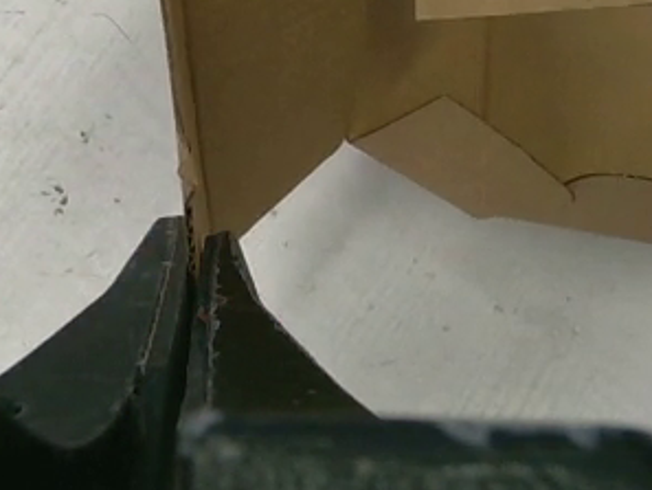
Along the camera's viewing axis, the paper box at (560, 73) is 31 centimeters out.
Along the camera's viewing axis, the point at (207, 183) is 16 centimeters out.
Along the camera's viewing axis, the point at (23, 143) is 33 centimeters out.
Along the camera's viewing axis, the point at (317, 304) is 32 centimeters out.
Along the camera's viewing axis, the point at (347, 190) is 33 centimeters out.
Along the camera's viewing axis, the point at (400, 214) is 33 centimeters out.
